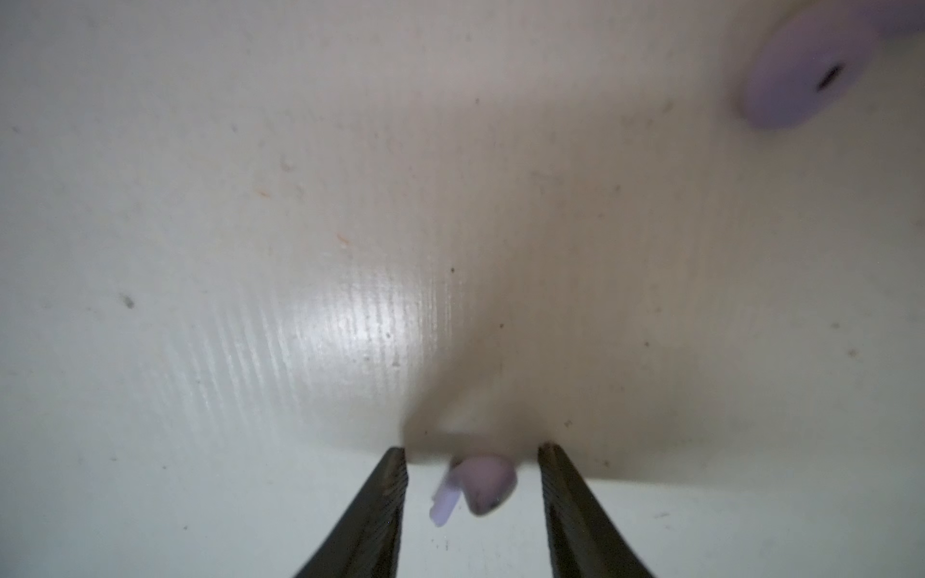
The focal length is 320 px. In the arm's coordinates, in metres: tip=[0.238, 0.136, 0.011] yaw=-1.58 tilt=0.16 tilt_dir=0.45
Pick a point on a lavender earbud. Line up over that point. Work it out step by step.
Lavender earbud: pixel (483, 476)
Where the gripper would land: (470, 466)
Offset right in the image ≈ 0.004 m
Offset up in the image ≈ -0.001 m
Image right, in the arm's axes = (cos(yaw), sin(yaw)) = (cos(-1.58), sin(-1.58)) = (-0.009, -1.000)
Image up, in the arm's axes = (-sin(yaw), cos(yaw)) = (1.000, -0.009)
Move = offset right · image right + offset up · image up = 0.004 · (-0.009, -1.000) + (-0.001) · (1.000, -0.009) = (-0.001, -0.004) m
Target = tip + move = (0.238, 0.136) + (-0.001, -0.004) = (0.237, 0.132) m
Distance to move = √((-0.001)² + (-0.004)²) = 0.004 m
Lined up to begin with (within 0.02 m)? 0.004 < 0.02, so yes
